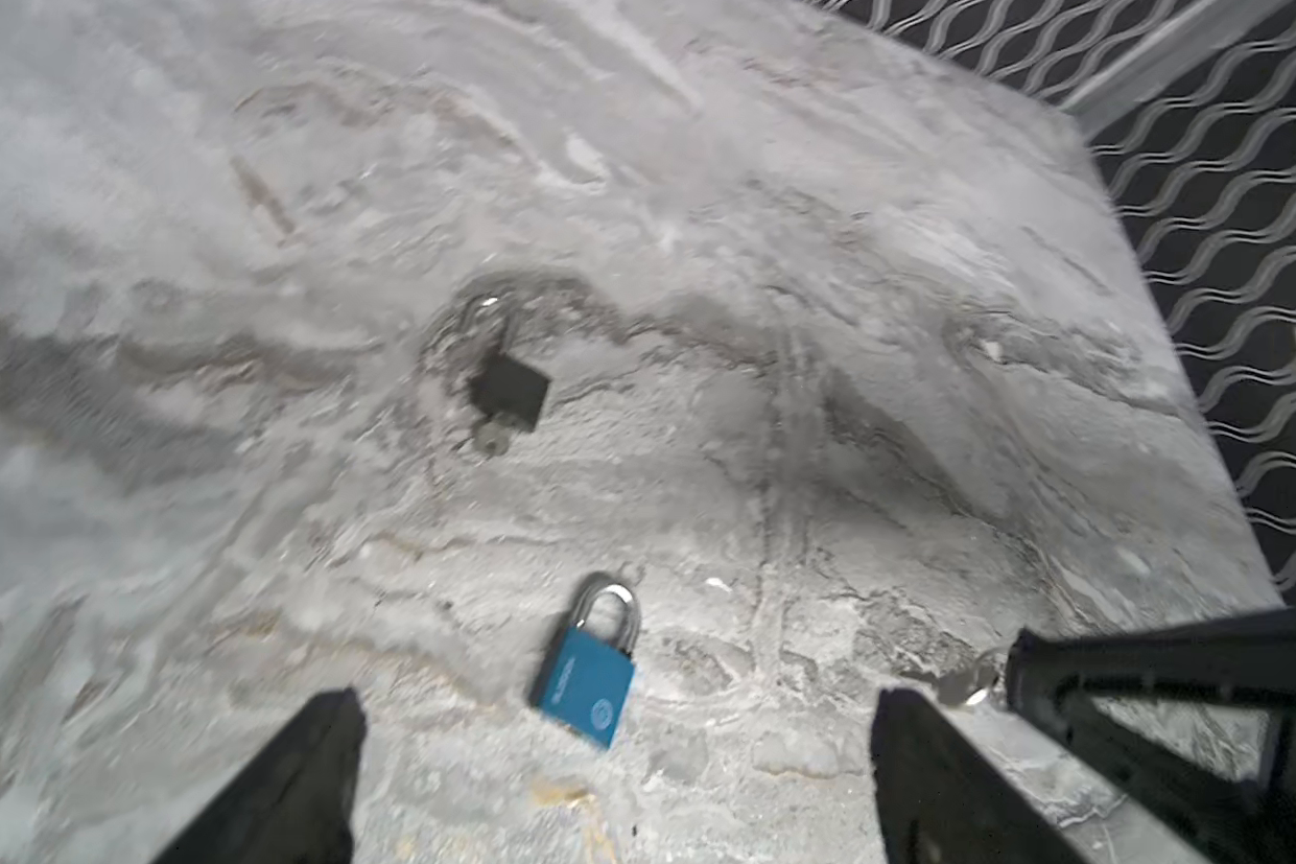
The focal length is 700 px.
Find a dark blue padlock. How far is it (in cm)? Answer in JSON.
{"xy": [587, 679], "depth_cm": 29.8}
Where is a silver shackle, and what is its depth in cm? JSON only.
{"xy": [601, 583], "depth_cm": 33.2}
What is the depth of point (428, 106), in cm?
39.6
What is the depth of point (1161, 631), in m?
0.182
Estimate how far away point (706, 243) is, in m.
0.455
